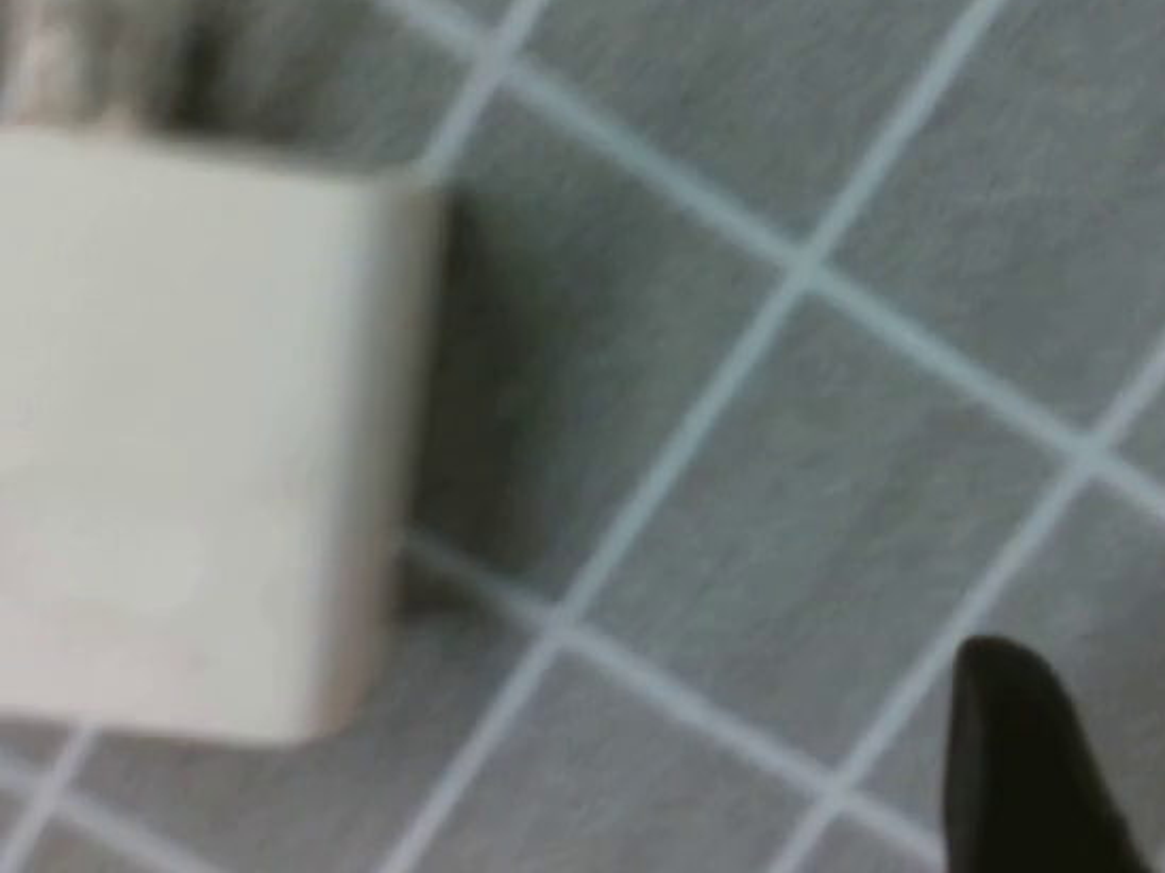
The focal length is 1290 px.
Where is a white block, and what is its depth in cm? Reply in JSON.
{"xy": [192, 428], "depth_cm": 11.3}
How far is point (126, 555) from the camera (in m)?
0.115
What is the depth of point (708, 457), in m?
0.146
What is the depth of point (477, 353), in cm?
14.3
